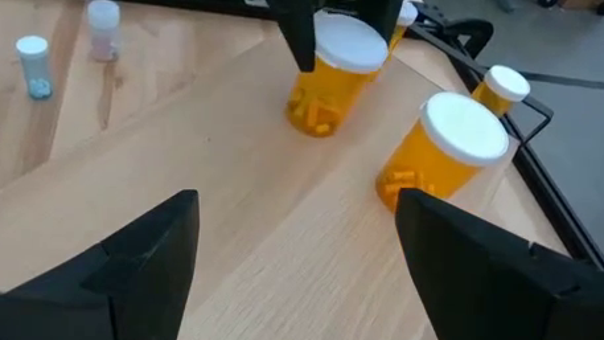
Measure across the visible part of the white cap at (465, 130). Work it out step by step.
True size ≈ 4.3 cm
Endpoints: (429, 99), (498, 159)
Size in the image = √((498 − 429)² + (159 − 99)²) = 91 px
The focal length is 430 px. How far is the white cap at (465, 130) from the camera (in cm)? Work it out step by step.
Depth = focal length × true size ÷ size in the image = 430 × 4.3 ÷ 91 = 20.3 cm
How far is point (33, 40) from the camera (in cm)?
39.1
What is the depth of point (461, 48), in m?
0.66
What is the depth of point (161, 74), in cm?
48.9
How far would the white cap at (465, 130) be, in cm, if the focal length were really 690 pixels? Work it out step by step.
Depth = focal length × true size ÷ size in the image = 690 × 4.3 ÷ 91 = 32.6 cm
